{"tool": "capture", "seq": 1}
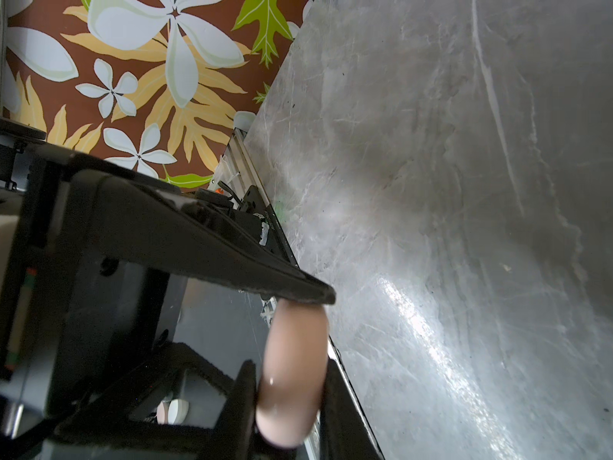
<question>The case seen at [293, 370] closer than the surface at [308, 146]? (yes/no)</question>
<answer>yes</answer>
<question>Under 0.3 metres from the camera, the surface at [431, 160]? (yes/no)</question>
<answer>yes</answer>
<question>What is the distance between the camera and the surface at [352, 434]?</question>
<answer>0.065 metres</answer>
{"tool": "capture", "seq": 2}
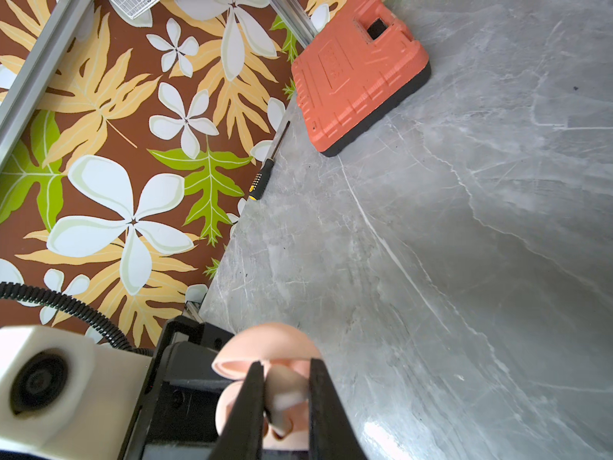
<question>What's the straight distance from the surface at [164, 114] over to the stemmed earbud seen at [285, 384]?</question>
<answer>0.577 metres</answer>
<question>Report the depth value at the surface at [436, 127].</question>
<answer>0.355 metres</answer>
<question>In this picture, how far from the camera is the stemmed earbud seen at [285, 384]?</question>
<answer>0.091 metres</answer>
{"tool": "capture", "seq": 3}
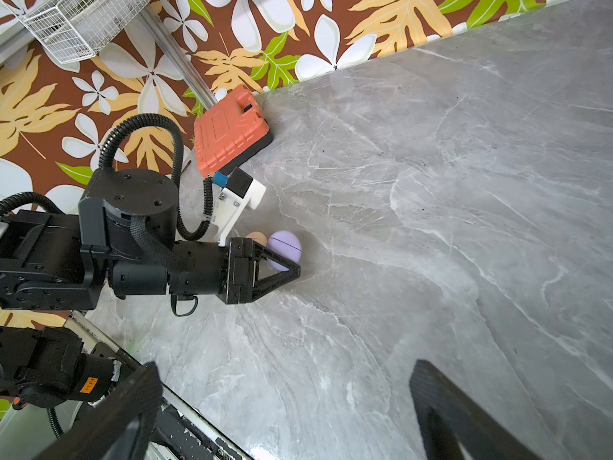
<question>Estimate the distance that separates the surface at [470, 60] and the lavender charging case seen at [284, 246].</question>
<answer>0.442 metres</answer>
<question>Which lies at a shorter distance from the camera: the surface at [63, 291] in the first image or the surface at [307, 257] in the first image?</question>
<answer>the surface at [63, 291] in the first image</answer>
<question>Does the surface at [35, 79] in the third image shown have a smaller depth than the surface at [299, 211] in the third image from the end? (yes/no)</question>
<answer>no</answer>
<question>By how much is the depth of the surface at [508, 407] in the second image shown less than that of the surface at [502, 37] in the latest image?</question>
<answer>0.239 metres</answer>
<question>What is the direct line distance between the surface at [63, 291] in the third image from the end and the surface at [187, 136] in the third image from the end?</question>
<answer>0.582 metres</answer>
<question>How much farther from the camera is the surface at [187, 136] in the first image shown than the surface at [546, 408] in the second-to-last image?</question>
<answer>0.355 metres</answer>
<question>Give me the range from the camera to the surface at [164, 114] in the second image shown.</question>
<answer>0.508 metres</answer>
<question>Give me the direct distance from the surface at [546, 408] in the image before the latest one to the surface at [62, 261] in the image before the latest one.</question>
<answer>0.672 metres</answer>
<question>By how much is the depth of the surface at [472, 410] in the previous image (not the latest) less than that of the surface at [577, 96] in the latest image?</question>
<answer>0.118 metres</answer>
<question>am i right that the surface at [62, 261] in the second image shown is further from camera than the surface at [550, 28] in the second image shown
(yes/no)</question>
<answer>yes</answer>
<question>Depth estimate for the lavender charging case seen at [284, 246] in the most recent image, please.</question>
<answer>0.331 metres</answer>
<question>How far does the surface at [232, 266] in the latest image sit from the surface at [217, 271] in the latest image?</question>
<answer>0.024 metres</answer>
